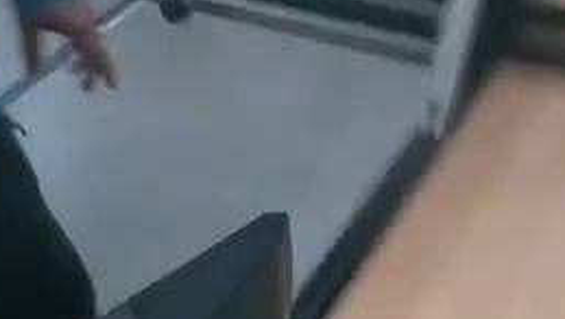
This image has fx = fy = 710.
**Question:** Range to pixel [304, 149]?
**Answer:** 0.566 meters.

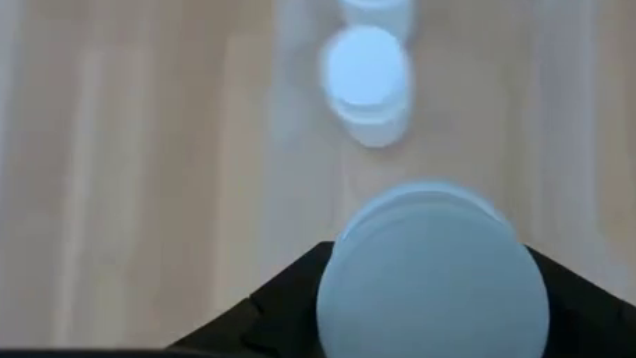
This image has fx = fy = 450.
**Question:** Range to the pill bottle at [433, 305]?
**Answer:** 0.067 meters.

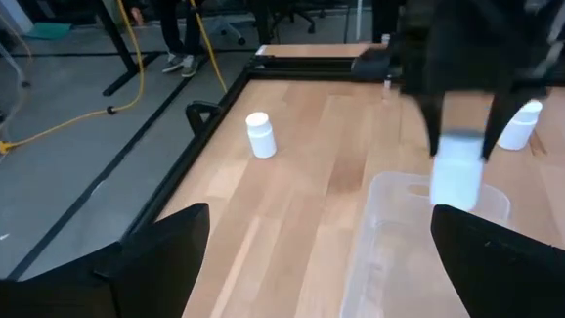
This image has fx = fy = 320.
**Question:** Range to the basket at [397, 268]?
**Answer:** 0.364 meters.

